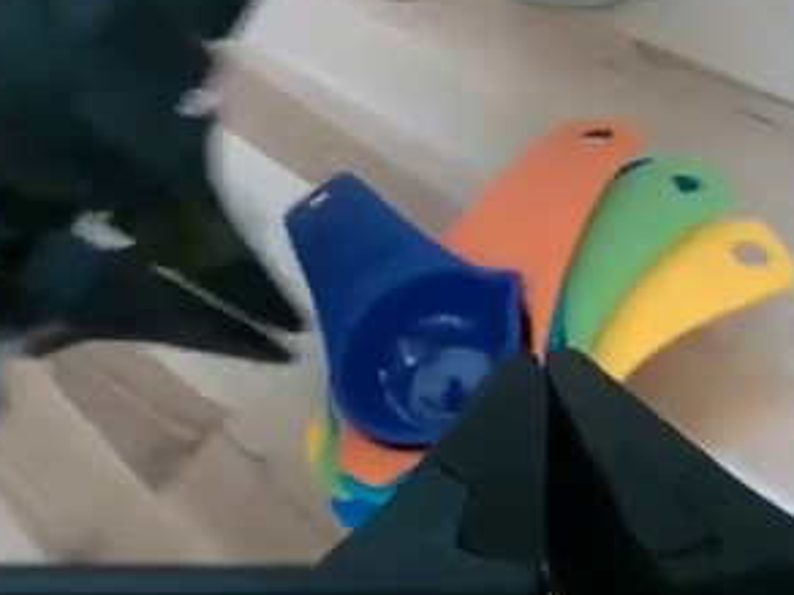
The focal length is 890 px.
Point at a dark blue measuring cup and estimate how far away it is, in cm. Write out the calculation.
Position in the image: (420, 313)
Edges: (333, 395), (428, 240)
Apparent span = sqrt((428 - 333)^2 + (395 - 240)^2) = 182 px
True span ≈ 5.4 cm
Distance = focal length * true span / apparent span = 890 * 5.4 / 182 = 26.4 cm
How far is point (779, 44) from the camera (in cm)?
35.2
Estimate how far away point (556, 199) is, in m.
0.266
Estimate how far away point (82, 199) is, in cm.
22.5
